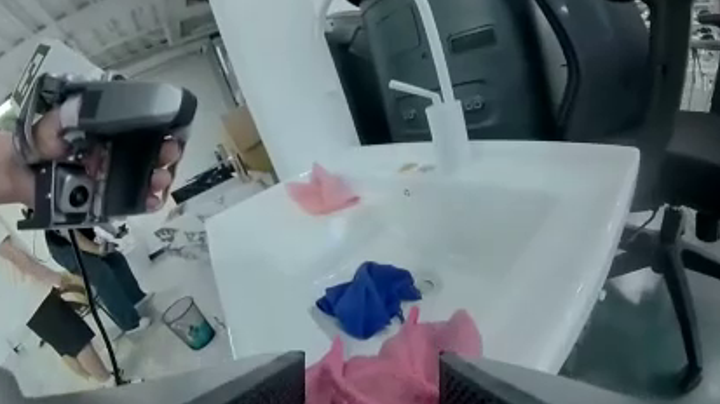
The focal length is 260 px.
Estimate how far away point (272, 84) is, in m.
0.623
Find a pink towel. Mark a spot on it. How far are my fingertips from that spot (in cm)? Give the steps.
Where the fingertips would meet: pixel (354, 350), depth ≈ 10.7 cm
Pink towel: pixel (323, 194), depth ≈ 61.9 cm
Ahead = object depth - fingertip depth = 61.9 - 10.7 = 51.2 cm
Right of the fingertips ≈ -10.5 cm
Down from the fingertips ≈ -13.2 cm
Straight-line distance = √(ahead² + right² + down²) = √(51.2² + (-10.5)² + (-13.2)²) = 53.9 cm
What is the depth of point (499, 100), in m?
0.572
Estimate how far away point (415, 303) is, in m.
0.403
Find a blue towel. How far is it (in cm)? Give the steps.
Pixel: (361, 305)
Edges: (354, 276), (388, 325)
Size in pixels = √((388 - 354)² + (325 - 276)²) = 60 px
Actual size ≈ 8.9 cm
Distance = focal length · actual size / size in pixels = 260 · 8.9 / 60 = 38.6 cm
